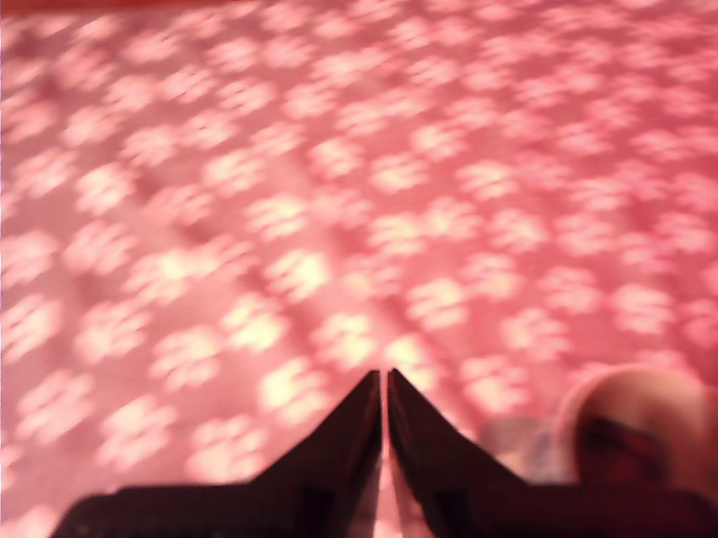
Input: Could you check if the cup located at (629, 430) is closer to the camera than 30 cm?
Output: Yes.
Input: depth from camera for the spot at (346, 363)
I need it in cm.
Output: 27.3 cm.
Input: Given 7 cm, is the spot at (421, 438) nearer the camera than that?
Output: No.
Input: For the spot at (640, 140) and the spot at (208, 324), how much farther from the camera is the first, in cm?
Output: 10.5 cm.
Input: Next: the spot at (256, 471) or the spot at (362, 285), which is closer to the camera?
Output: The spot at (256, 471).
Input: How far off is the spot at (256, 471) from the cup located at (629, 430), in cm?
Output: 17.7 cm.
Input: What's the depth of the spot at (26, 141) in this frame, in cm?
Output: 32.7 cm.
